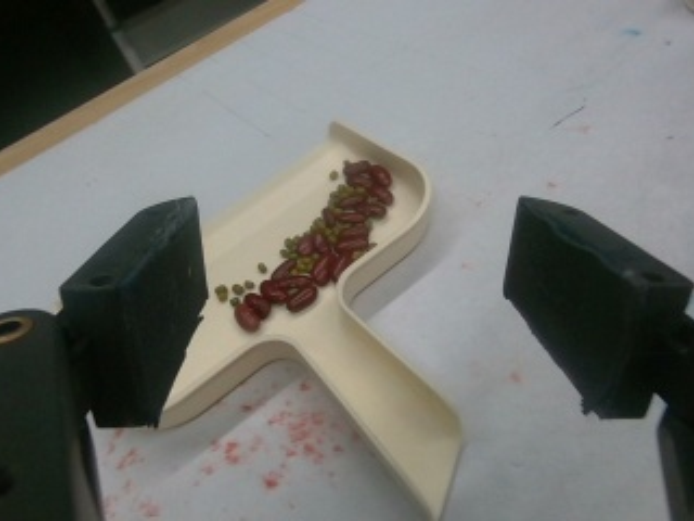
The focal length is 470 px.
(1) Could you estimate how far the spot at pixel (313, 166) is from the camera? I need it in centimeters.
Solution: 27 cm
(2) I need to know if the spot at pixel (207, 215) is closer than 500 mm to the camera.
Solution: Yes
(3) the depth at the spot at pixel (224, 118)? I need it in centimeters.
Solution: 33 cm
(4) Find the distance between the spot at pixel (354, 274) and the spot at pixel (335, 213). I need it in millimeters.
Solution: 47 mm
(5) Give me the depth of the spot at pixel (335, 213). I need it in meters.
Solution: 0.23 m
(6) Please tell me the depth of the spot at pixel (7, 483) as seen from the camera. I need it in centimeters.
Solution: 5 cm
